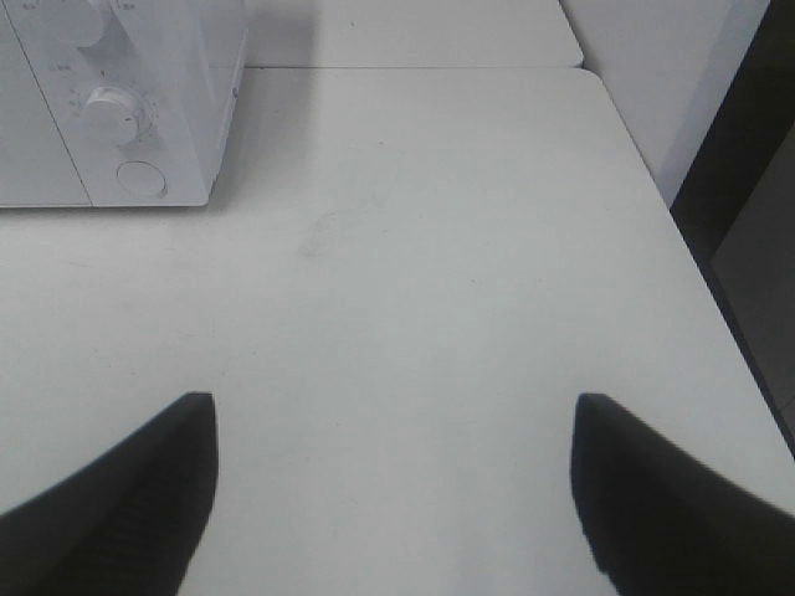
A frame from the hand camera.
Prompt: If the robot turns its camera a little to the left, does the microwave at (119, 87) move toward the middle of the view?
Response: Yes

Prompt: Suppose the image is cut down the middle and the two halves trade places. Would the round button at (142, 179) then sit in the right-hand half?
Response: Yes

